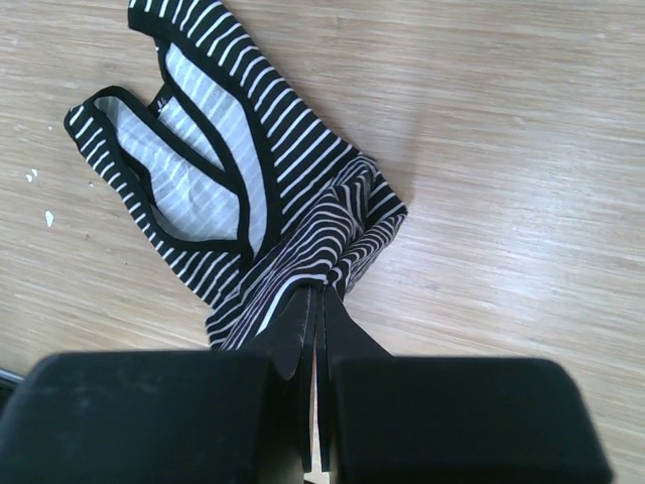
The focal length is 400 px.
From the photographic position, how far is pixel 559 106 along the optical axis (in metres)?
0.23

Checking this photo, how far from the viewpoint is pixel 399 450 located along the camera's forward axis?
34mm

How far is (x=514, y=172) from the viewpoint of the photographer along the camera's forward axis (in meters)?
0.25

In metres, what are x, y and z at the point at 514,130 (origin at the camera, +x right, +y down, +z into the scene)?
(0.119, -0.069, 0.245)

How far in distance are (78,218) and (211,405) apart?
1.328ft

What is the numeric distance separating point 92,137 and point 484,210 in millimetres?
314

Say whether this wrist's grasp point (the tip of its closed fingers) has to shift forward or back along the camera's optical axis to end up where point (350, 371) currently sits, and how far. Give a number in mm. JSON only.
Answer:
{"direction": "back", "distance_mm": 108}

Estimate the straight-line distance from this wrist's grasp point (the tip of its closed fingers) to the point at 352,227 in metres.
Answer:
0.09

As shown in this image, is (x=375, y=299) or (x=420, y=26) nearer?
(x=420, y=26)

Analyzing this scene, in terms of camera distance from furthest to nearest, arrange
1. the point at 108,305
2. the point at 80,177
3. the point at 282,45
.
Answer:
the point at 108,305 > the point at 80,177 > the point at 282,45

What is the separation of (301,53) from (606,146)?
200 mm

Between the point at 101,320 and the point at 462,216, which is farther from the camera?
the point at 101,320

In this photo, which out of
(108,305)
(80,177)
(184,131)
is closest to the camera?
(184,131)

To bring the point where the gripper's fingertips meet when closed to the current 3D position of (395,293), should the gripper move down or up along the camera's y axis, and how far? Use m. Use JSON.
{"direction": "down", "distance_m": 0.022}

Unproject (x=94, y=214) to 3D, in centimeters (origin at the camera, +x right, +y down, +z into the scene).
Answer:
(-21.5, -2.5, 36.6)

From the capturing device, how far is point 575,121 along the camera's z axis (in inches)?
9.21

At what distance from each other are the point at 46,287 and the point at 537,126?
1.572 feet

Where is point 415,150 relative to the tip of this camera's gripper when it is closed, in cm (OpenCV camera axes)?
(6.5, -7.9, 11.7)

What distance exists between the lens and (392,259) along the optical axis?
29.7 centimetres

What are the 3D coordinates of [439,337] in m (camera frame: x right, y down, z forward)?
(0.090, 0.075, 0.307)

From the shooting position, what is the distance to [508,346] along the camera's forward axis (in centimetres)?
29.3

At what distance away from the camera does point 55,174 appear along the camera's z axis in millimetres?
363

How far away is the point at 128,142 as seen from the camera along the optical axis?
320 mm

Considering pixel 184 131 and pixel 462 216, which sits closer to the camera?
pixel 462 216

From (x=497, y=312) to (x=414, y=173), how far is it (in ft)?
0.39

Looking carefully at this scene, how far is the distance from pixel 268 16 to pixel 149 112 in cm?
12.0

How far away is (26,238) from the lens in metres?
0.40
